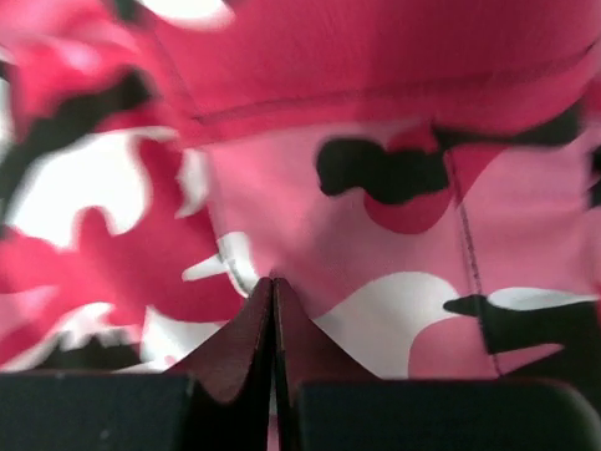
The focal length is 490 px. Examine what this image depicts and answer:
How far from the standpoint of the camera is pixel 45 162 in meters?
0.16

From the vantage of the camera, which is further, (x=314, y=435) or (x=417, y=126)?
(x=417, y=126)

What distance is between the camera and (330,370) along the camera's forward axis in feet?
0.27

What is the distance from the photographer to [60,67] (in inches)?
5.86

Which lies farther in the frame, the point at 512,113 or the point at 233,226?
the point at 233,226

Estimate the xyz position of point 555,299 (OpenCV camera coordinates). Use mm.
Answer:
(70, 20, 136)

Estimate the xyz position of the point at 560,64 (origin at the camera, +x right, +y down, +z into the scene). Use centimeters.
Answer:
(6.1, -3.8, 11.6)

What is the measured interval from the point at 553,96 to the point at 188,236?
10.6cm

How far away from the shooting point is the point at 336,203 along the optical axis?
5.42 inches

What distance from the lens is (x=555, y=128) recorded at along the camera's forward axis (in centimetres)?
12.5

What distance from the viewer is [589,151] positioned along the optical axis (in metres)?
0.13

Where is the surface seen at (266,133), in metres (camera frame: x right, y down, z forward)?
(-0.010, -0.026, 0.137)

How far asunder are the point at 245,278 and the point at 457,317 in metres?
0.06

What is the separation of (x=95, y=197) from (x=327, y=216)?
0.247 feet

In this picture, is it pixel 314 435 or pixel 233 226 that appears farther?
pixel 233 226

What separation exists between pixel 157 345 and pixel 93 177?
0.188 ft

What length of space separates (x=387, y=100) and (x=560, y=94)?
0.04m

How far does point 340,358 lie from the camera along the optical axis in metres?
0.09

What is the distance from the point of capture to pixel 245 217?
14.4cm

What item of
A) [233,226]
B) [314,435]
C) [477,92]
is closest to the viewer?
[314,435]

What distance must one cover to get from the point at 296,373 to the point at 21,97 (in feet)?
0.44

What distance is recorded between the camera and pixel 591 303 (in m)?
0.13

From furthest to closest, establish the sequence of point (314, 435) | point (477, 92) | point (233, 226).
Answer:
1. point (233, 226)
2. point (477, 92)
3. point (314, 435)
